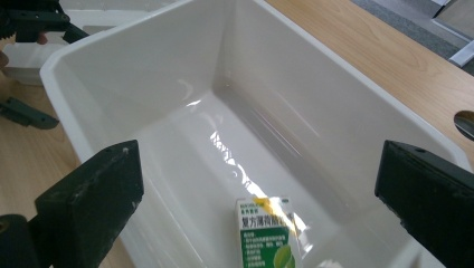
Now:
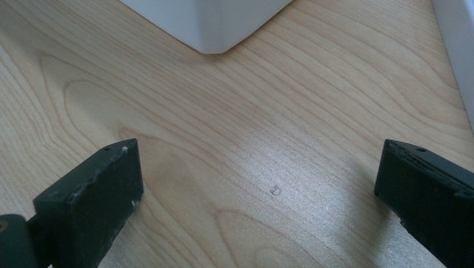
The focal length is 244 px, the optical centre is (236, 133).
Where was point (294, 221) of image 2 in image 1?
out of view
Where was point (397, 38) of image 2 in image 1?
out of view
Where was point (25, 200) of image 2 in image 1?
out of view
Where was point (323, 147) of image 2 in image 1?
out of view
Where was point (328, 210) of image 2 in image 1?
out of view
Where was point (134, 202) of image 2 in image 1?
on the gripper
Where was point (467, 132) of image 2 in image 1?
out of view
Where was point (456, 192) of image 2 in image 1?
on the gripper
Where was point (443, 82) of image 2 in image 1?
out of view
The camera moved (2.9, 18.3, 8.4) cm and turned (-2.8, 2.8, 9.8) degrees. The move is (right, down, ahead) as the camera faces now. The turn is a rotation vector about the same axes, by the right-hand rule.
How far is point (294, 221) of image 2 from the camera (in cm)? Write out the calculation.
Match in image 1: out of view, so can't triangulate
Depth ≈ 9.3 cm
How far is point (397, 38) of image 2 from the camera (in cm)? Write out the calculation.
Match in image 1: out of view, so can't triangulate
Depth ≈ 13.5 cm
